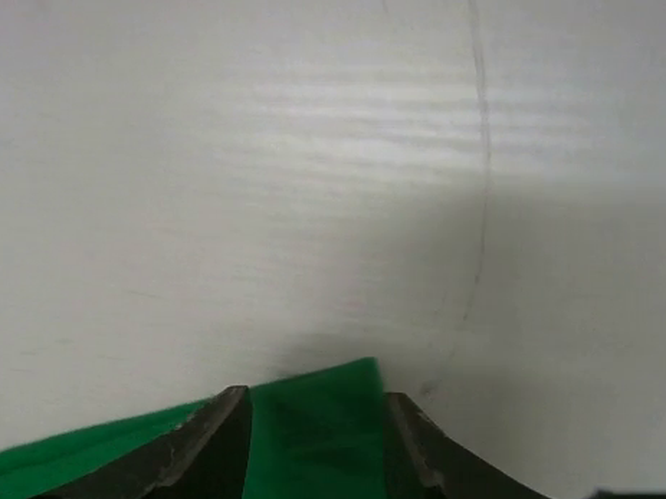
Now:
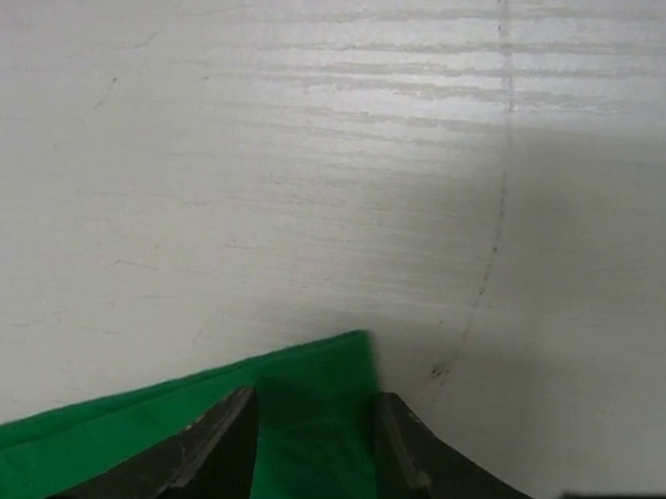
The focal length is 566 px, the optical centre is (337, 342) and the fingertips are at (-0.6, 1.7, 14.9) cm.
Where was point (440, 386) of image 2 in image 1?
[431, 402]
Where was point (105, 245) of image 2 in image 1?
[109, 272]
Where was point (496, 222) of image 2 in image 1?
[478, 254]
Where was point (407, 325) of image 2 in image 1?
[397, 348]
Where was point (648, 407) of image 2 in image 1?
[626, 419]
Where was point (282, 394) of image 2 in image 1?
[283, 415]
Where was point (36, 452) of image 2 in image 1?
[40, 475]
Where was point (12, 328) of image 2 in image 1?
[18, 356]
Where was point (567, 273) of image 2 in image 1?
[543, 300]
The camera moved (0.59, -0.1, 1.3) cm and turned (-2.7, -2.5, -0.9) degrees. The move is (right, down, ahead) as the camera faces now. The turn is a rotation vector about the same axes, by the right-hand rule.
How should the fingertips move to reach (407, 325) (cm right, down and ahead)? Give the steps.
In image 1: (397, 348)
Lens distortion: small
Corrected for the turn = (397, 348) rotated by (2.7, 2.5, 0.9) degrees = (422, 322)
Disparity in x = 422 − 407 = 15 px
Pixels from centre = 422 − 337 = 85 px
Depth = (focal length × move right − pixels from centre × move ahead) ÷ disparity = (566 × 0.59 − 85 × 1.3) ÷ 15 = (333.94 − 110.5) ÷ 15 = 223.44 ÷ 15 = 14.9 cm
Right of the camera = (x − centre x) × depth ÷ focal length = (407 − 337) × 14.9 ÷ 566 = 1.8 cm
Down from the camera = (y − centre y) × depth ÷ focal length = (325 − 342) × 14.9 ÷ 566 = -0.4 cm
Offset = (right, down, depth) − fingertips = (1.8, -0.4, 14.9) − (-0.6, 1.7, 14.9) = (2.4, -2.1, 0.0) cm
Between the fingers? no
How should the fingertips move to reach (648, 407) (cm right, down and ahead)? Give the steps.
In image 1: (626, 419)
Lens distortion: small
Corrected for the turn = (626, 419) rotated by (2.7, 2.5, 0.9) degrees = (655, 398)
Disparity in y = 398 − 407 = -9 px, too small to triangulate
Depth by eye ≈ 13.4 cm
Right of the camera ≈ 7.5 cm
Down from the camera ≈ 1.6 cm
Offset = (right, down, depth) − fingertips = (7.5, 1.6, 13.4) − (-0.6, 1.7, 14.9) = (8.1, -0.1, -1.5) cm
Between the fingers? no
